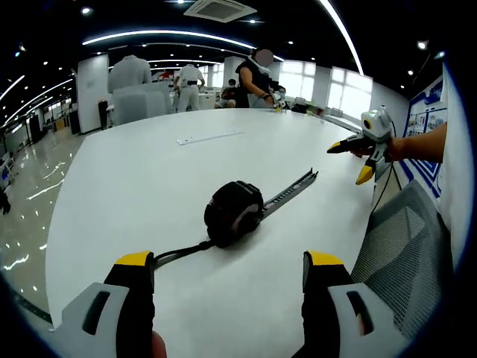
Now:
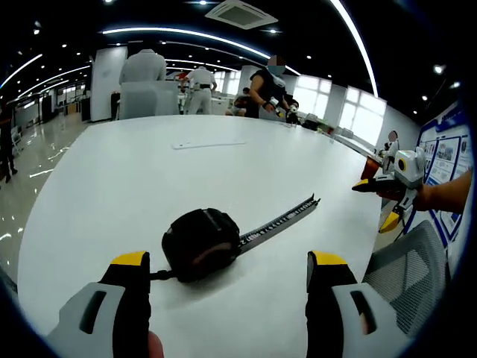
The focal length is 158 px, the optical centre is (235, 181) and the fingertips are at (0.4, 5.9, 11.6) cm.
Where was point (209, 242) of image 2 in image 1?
[244, 205]
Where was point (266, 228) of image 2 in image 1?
[278, 198]
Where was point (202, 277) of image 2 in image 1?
[237, 239]
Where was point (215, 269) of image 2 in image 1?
[245, 232]
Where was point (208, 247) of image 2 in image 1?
[243, 209]
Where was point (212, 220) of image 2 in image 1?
[243, 187]
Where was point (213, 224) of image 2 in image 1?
[246, 190]
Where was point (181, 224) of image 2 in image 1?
[220, 194]
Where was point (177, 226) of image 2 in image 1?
[217, 197]
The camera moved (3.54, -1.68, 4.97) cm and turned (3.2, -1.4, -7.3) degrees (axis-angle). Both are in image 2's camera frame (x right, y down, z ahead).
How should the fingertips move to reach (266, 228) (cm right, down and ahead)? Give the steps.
Same point in image 1: (278, 198)
Lens distortion: too large to triangulate
Depth ~ 25.4 cm
Right of the camera ~ 5.2 cm
Down from the camera ~ 7.9 cm
Offset = (right, down, depth) - fingertips = (5.2, 7.9, 25.4) - (0.4, 5.9, 11.6) = (4.8, 2.0, 13.8) cm
If I closed now, would that point be between the fingertips? no
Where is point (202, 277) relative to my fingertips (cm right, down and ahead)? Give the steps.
Same point in image 1: (237, 239)
Lens distortion: too large to triangulate
Depth ~ 16.2 cm
Right of the camera ~ -4.0 cm
Down from the camera ~ 11.5 cm
Offset = (right, down, depth) - fingertips = (-4.0, 11.5, 16.2) - (0.4, 5.9, 11.6) = (-4.4, 5.6, 4.6) cm
If I closed now, would that point be between the fingertips? no
